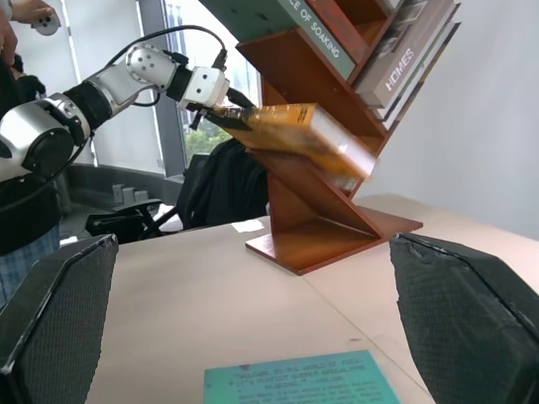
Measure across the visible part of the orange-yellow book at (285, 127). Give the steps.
True span ~ 20.8 cm
Endpoints: (231, 108), (375, 159)
Span in pixels = sqrt((375 - 231)**2 + (159 - 108)**2) = 153 px
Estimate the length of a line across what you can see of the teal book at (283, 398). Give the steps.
True span ~ 16.0 cm
Endpoints: (204, 398), (396, 398)
Span in pixels = 396 - 204 = 192 px
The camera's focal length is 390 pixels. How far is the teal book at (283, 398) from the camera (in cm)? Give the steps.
Depth = focal length * true span / span in pixels = 390 * 16.0 / 192 = 32.5 cm
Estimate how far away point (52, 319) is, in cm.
6.5
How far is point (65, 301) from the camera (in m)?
0.070
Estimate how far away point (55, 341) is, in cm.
6.6
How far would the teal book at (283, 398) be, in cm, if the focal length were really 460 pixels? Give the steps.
Depth = focal length * true span / span in pixels = 460 * 16.0 / 192 = 38.3 cm
